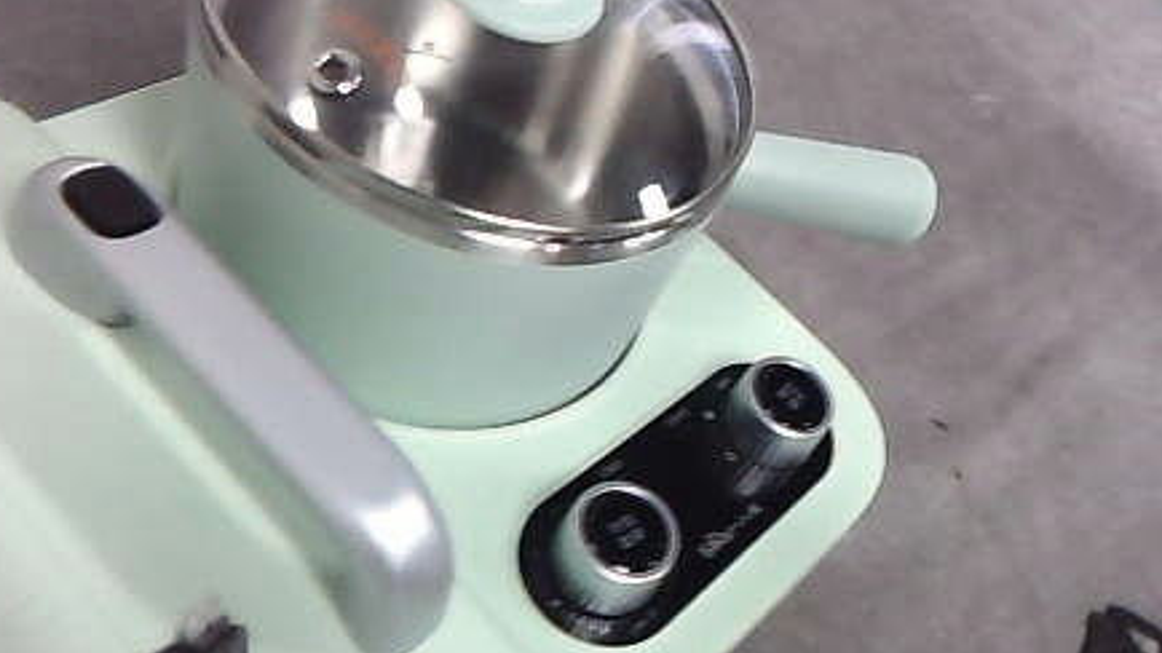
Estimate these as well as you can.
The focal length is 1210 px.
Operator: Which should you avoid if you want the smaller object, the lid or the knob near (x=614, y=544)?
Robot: the lid
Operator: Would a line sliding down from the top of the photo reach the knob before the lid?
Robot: no
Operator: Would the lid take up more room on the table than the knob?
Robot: yes
